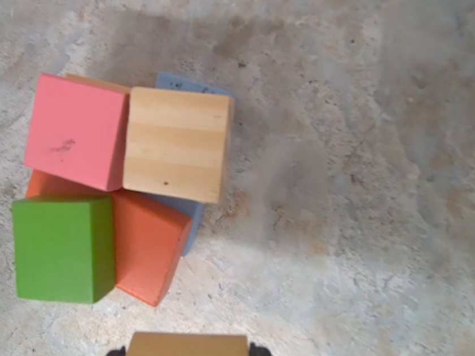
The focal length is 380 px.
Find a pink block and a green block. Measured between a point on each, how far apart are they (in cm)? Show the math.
Pink block: pixel (82, 113), depth ≈ 11.9 cm
Green block: pixel (63, 228), depth ≈ 12.1 cm
Offset across the image ≈ 3.5 cm
Depth offset = 12.1 - 11.9 = 0.2 cm
Distance = √(offset across the image² + depth offset²) = √(3.5² + 0.2²) = 3.5 cm
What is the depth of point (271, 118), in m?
0.15
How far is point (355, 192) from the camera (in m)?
0.14
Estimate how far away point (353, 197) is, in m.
0.14
